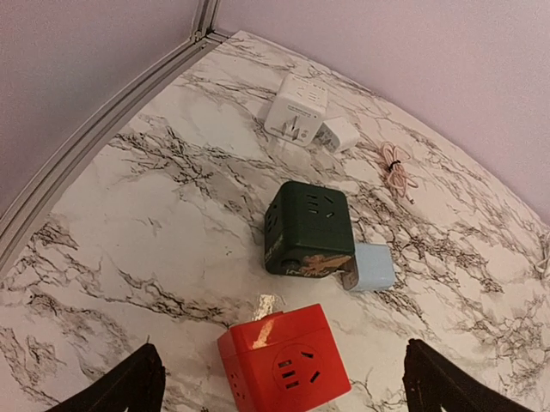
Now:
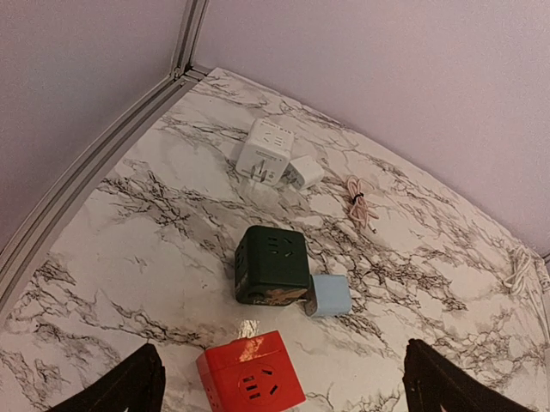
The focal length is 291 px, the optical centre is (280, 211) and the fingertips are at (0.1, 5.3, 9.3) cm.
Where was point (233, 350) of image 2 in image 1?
[266, 328]
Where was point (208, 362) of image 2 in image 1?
[234, 342]
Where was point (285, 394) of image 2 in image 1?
[328, 382]
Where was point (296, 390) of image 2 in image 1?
[341, 377]
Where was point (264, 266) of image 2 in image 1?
[302, 226]
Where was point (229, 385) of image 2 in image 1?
[260, 371]
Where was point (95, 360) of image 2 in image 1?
[97, 338]
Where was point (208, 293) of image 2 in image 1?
[233, 260]
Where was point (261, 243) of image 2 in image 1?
[299, 200]
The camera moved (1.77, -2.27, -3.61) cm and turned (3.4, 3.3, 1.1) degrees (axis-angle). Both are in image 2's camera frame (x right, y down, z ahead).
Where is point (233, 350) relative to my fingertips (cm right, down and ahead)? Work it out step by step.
Same point in image 1: (266, 328)
Lens distortion: too large to triangulate
Depth ≈ 18.3 cm
Right of the camera ≈ -3.2 cm
Down from the camera ≈ 9.6 cm
Offset = (right, down, depth) − fingertips = (-3.2, 9.6, 18.3) − (0.1, 5.3, 9.3) = (-3.3, 4.3, 9.0) cm
Between the fingers? no
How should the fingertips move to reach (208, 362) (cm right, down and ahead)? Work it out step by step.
Same point in image 1: (234, 342)
Lens distortion: too large to triangulate
Depth ≈ 17.5 cm
Right of the camera ≈ -4.9 cm
Down from the camera ≈ 10.2 cm
Offset = (right, down, depth) − fingertips = (-4.9, 10.2, 17.5) − (0.1, 5.3, 9.3) = (-5.0, 4.9, 8.2) cm
Between the fingers? no
